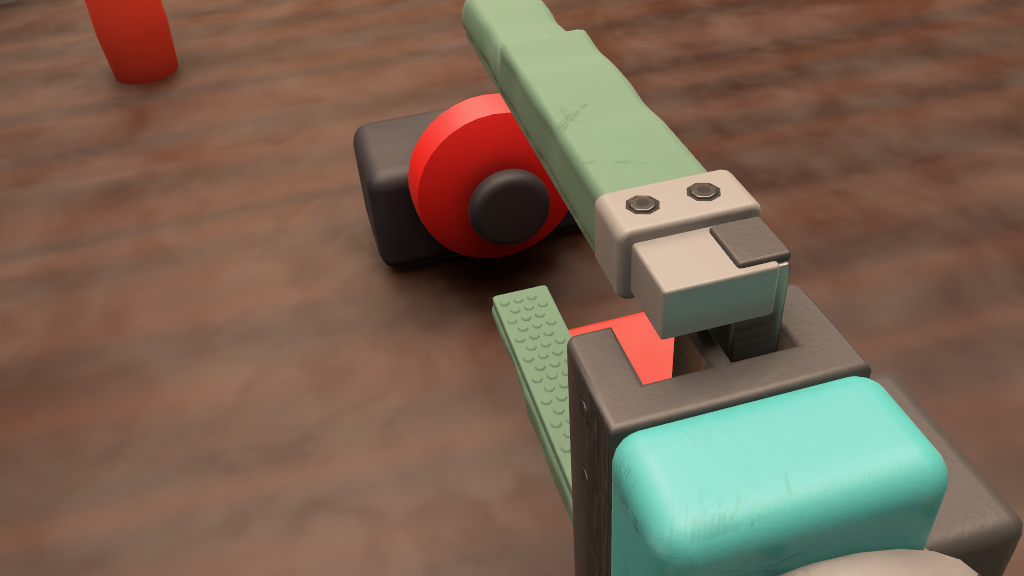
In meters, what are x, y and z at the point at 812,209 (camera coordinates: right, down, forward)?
(0.138, -0.036, 0.414)

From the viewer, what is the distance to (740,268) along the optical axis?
0.397 feet

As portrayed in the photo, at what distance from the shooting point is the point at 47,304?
39.5 centimetres

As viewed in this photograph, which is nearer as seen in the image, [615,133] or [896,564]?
[896,564]

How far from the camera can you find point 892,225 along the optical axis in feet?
1.314

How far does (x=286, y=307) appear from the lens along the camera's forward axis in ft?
1.254

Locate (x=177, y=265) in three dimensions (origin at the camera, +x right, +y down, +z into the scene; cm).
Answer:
(-15.3, -1.0, 41.2)

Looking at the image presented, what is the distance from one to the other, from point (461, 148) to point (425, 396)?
0.094 meters

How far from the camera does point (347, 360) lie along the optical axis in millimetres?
353

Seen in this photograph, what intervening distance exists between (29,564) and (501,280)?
0.661 feet

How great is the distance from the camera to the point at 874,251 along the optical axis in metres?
0.386

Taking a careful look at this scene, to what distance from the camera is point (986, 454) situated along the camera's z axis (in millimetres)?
297

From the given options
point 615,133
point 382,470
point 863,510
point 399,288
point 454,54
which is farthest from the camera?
point 454,54

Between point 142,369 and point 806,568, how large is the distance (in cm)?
30.7

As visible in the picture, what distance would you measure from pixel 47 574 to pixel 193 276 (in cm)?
15.4

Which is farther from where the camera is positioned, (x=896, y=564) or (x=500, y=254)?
(x=500, y=254)

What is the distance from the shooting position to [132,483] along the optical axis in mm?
311

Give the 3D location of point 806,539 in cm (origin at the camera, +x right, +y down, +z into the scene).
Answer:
(3.5, 3.0, 10.8)

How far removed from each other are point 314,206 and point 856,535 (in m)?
0.368

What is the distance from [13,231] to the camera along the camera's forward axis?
1.455 ft

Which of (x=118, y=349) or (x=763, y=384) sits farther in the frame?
(x=118, y=349)

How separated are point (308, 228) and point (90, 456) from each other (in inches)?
5.85

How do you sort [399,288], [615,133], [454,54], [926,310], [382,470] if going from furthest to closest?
[454,54], [399,288], [926,310], [382,470], [615,133]
